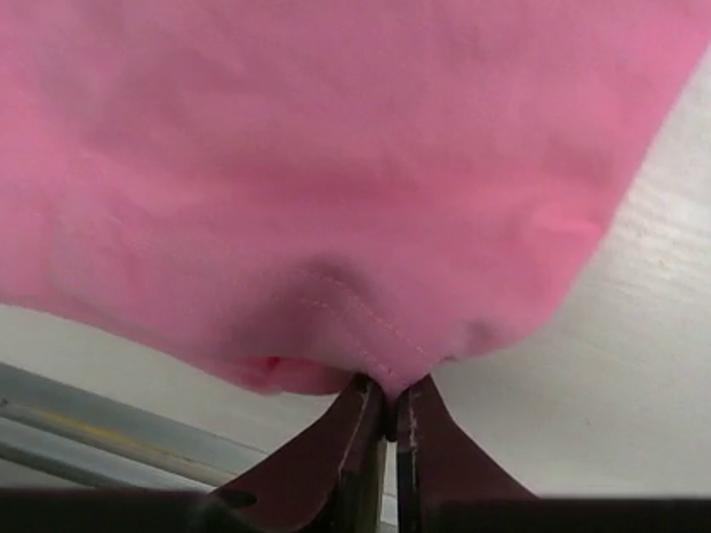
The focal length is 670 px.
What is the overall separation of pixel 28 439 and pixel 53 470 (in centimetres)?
1.3

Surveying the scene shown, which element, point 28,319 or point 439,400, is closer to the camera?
point 439,400

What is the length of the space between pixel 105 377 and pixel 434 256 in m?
0.10

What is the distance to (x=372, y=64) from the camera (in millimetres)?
141

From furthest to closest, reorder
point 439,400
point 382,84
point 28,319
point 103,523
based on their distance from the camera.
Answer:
point 28,319 > point 382,84 > point 439,400 > point 103,523

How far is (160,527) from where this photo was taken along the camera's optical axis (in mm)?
34

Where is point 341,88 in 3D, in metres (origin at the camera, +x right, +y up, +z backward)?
(-0.003, 0.037, -0.143)

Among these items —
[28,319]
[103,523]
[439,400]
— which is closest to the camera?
[103,523]

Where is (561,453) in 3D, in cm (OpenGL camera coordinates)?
(5.5, -5.0, -17.2)

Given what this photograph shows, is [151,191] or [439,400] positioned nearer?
[439,400]

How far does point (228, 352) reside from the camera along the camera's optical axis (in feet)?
0.52

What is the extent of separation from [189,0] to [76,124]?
0.04 metres

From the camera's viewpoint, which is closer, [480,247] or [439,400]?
[439,400]

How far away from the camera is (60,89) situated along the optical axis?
0.505 feet

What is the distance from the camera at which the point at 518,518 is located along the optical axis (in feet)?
0.11

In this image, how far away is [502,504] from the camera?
3.3 centimetres

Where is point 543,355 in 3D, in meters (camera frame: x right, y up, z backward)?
(0.047, -0.022, -0.162)

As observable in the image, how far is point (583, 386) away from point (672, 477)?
3.8cm

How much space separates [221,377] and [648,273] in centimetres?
10.6

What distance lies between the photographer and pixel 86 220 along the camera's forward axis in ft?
0.51

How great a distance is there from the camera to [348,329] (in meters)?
0.15

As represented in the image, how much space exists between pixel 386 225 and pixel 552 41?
0.163 feet

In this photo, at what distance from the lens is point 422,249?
5.62 inches
